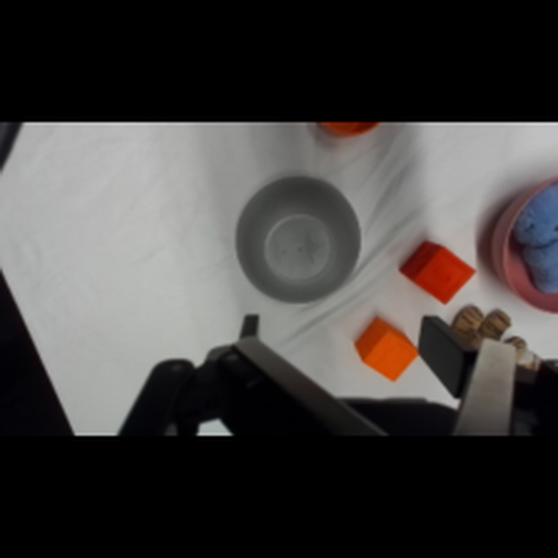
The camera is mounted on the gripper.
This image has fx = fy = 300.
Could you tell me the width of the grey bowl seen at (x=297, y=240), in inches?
6.5 in
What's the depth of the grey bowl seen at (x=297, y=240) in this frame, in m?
0.365 m
